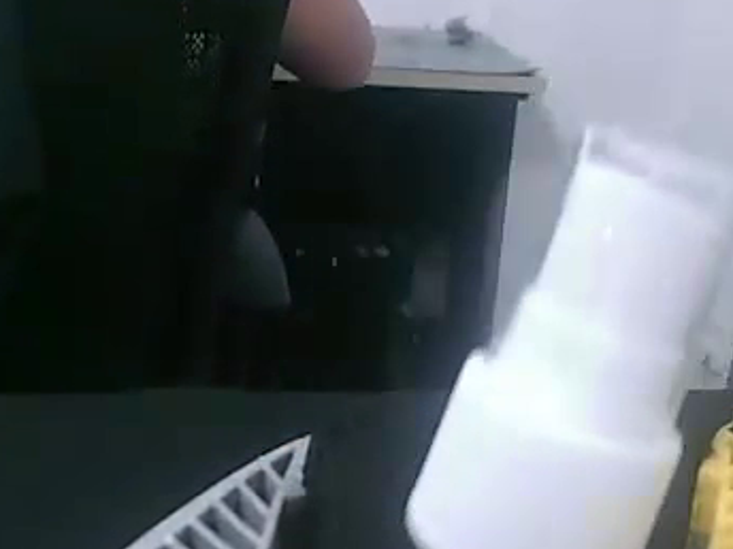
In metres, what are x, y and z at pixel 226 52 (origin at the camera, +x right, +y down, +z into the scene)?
(-0.083, -0.133, 0.586)

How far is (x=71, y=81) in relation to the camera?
1.759 ft

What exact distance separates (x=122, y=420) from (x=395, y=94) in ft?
3.988

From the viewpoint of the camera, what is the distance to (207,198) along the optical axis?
61.9cm

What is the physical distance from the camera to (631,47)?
1.500 meters

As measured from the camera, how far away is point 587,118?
156.6 centimetres

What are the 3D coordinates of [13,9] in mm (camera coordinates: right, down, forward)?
(-176, -132, 498)

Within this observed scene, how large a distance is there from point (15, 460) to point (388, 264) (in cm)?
133.3

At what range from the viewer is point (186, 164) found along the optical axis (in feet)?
1.956

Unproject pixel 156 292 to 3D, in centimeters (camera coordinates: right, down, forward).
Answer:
(-13.3, 1.2, 62.4)

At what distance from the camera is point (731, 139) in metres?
1.313

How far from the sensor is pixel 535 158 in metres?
1.630

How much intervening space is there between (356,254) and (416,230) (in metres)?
0.108

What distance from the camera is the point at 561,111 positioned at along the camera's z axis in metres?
1.588

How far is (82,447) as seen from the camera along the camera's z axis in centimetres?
33.4

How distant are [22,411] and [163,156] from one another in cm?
25.6

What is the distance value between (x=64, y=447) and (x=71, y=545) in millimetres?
57
